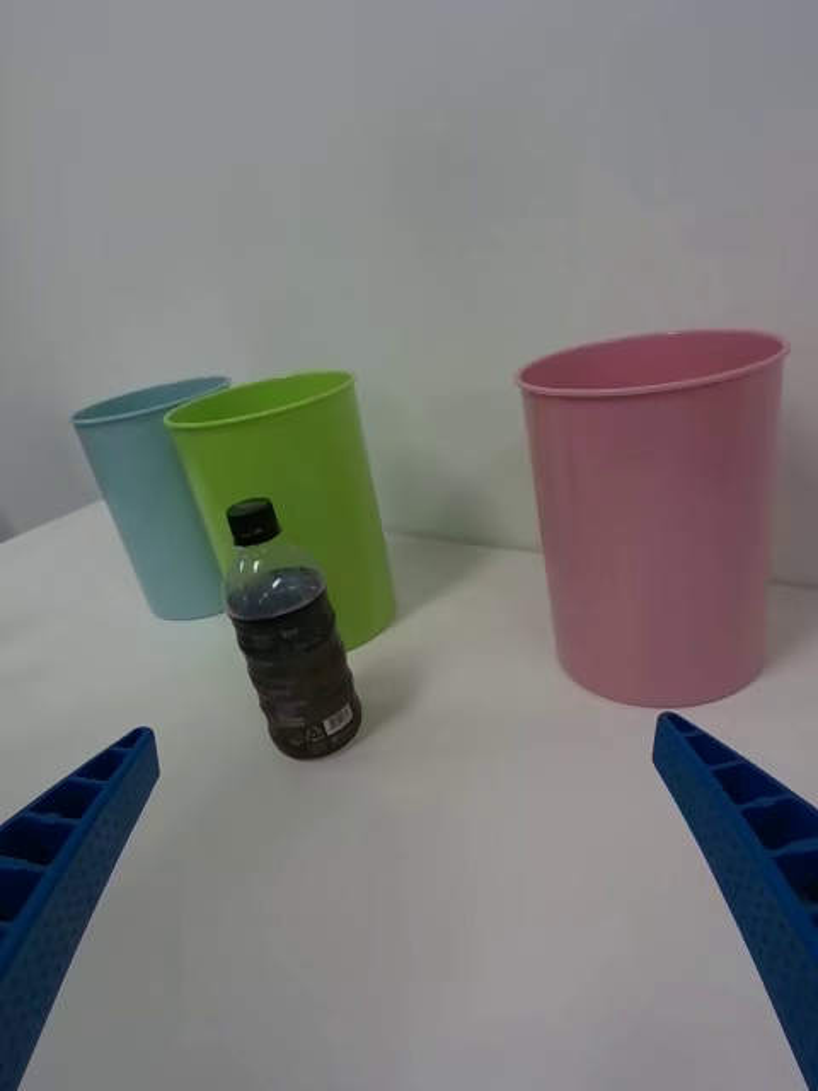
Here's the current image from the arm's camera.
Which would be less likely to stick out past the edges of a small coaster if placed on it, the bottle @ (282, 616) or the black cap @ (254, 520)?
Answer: The black cap.
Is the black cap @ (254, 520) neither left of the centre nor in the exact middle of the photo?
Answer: No.
